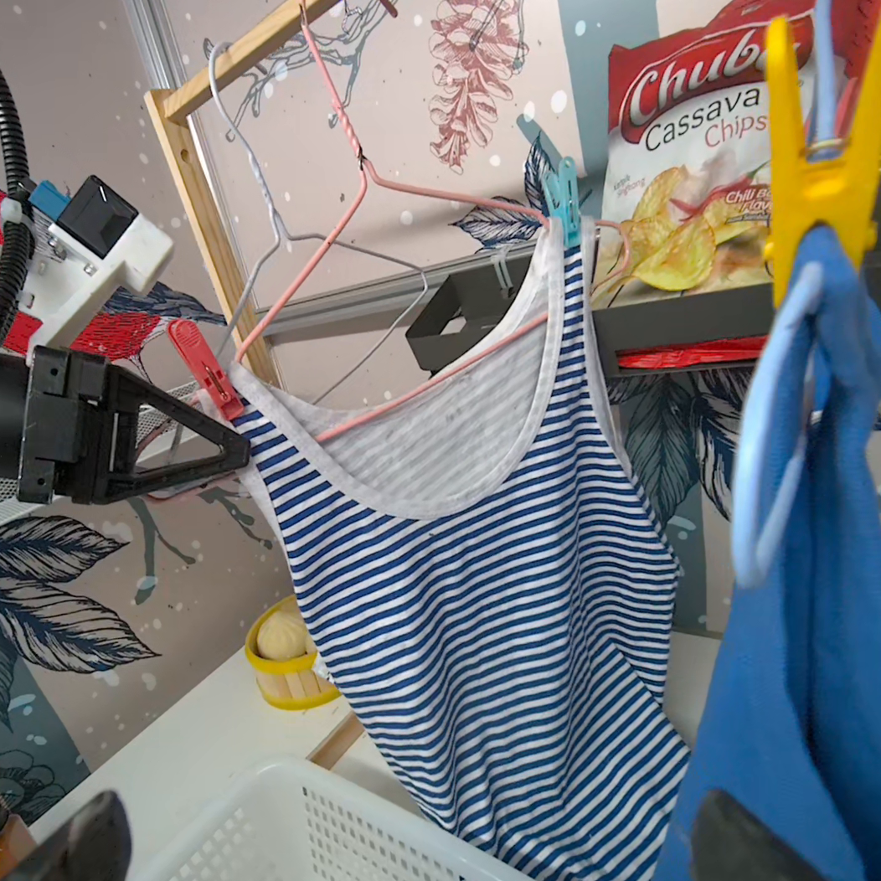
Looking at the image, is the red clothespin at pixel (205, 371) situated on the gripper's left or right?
left
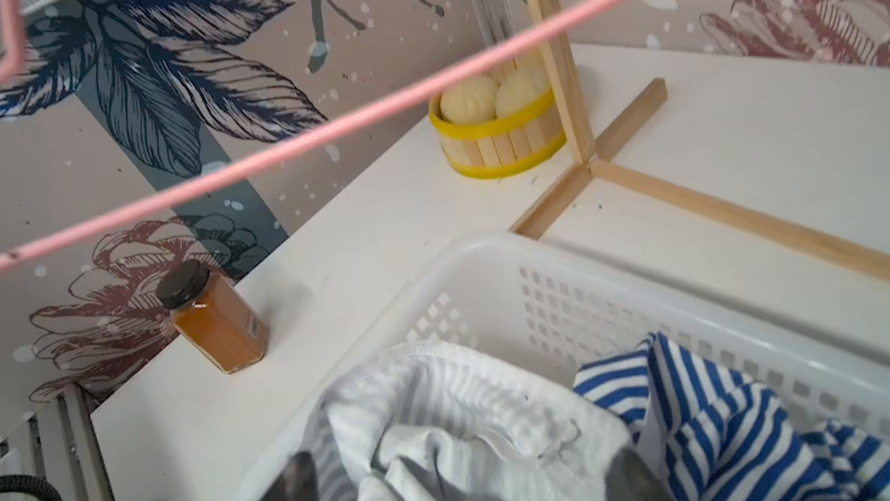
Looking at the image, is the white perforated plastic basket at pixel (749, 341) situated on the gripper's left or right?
right
